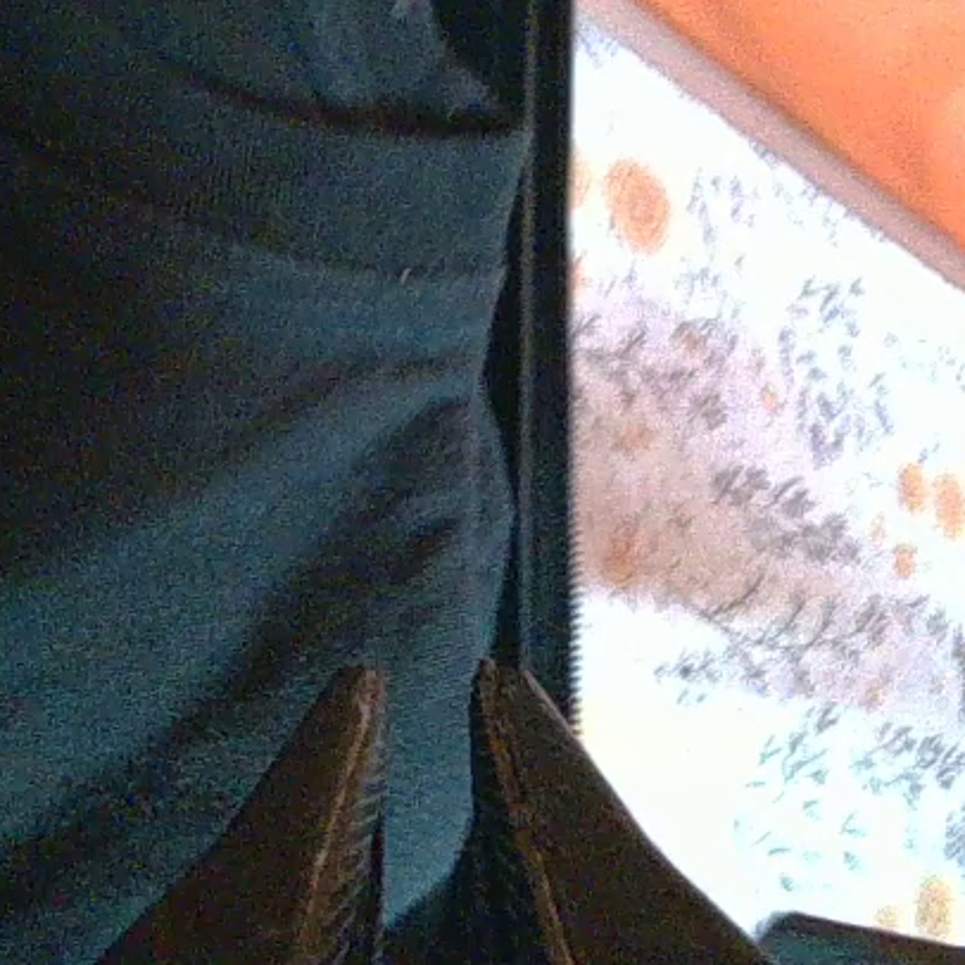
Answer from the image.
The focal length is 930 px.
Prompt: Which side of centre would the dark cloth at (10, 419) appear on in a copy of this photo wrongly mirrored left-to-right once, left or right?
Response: Right

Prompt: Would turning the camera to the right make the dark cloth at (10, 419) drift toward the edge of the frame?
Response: Yes

